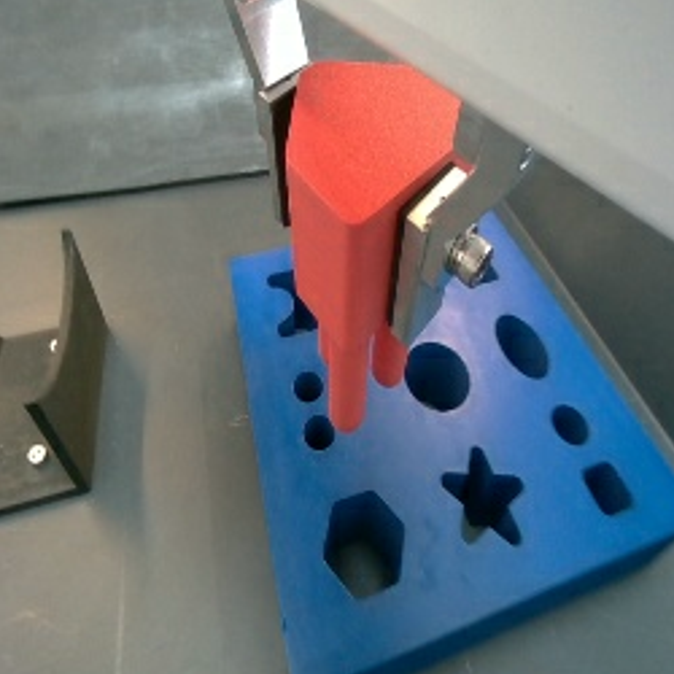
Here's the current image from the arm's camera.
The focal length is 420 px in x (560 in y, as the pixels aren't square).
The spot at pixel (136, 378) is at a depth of 12.8 in.
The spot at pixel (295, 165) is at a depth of 4.6 in.
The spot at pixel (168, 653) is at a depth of 9.0 in.
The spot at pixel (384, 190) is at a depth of 4.4 in.
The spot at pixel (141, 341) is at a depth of 13.5 in.
